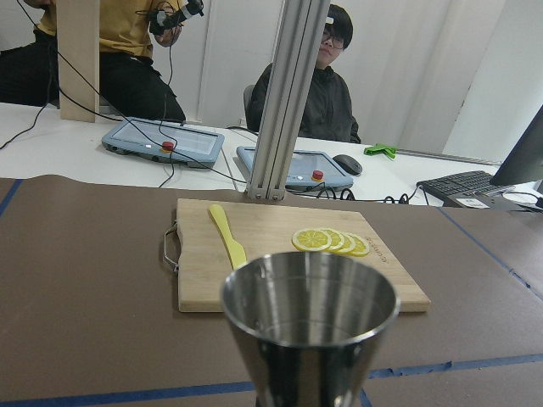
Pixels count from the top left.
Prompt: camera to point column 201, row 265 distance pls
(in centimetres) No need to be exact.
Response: 49 centimetres or so.

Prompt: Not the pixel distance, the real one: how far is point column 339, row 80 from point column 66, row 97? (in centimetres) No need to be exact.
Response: I'd say 112 centimetres.

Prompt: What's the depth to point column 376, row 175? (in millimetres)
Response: The camera is 1264 millimetres from point column 376, row 175.

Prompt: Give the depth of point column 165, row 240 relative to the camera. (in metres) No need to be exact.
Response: That's 0.55 metres.

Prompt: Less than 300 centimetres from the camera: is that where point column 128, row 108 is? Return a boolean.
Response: true

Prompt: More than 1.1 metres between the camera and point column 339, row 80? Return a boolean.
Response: true

